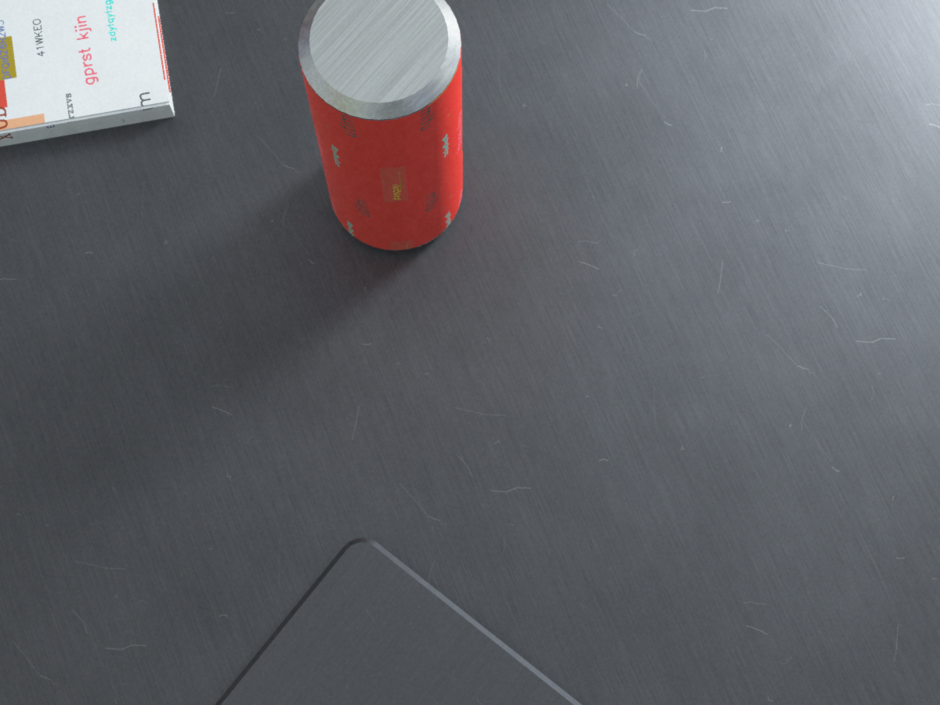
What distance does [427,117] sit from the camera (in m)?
0.531

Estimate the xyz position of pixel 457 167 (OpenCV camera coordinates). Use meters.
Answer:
(-0.005, -0.069, 0.605)

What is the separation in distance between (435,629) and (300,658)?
0.050 m

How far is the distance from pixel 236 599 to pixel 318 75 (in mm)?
205

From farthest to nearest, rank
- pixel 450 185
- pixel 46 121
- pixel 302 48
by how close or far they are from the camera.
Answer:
pixel 46 121, pixel 450 185, pixel 302 48

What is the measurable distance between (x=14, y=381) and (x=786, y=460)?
0.985 ft

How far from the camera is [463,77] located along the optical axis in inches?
26.27

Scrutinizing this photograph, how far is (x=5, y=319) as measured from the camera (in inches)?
25.14

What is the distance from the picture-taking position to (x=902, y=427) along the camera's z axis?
0.627m

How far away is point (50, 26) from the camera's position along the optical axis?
65.9 cm

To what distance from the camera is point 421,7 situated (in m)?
0.528

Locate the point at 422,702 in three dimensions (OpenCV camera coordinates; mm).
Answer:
(-17, 126, 587)

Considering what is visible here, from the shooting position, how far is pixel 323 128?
1.807 feet

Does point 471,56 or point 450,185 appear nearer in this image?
point 450,185

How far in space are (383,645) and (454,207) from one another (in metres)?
0.171

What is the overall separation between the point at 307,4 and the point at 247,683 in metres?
0.279

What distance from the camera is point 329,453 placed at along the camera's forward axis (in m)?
0.624

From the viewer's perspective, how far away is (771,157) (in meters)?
0.658

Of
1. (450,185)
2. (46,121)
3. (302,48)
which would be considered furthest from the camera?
(46,121)

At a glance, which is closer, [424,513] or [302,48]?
[302,48]

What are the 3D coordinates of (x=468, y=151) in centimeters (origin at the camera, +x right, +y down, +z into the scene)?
(0.0, -8.1, 65.8)
